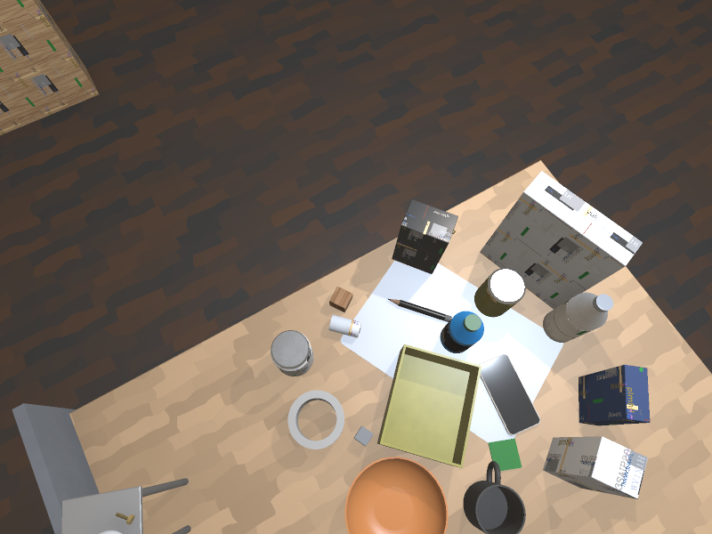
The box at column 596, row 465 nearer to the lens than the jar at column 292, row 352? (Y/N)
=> Y
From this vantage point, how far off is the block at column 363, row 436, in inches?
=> 36.4 inches
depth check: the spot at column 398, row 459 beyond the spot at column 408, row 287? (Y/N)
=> N
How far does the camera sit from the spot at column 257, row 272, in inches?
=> 71.5 inches
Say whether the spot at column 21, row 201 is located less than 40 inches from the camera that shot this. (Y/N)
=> N
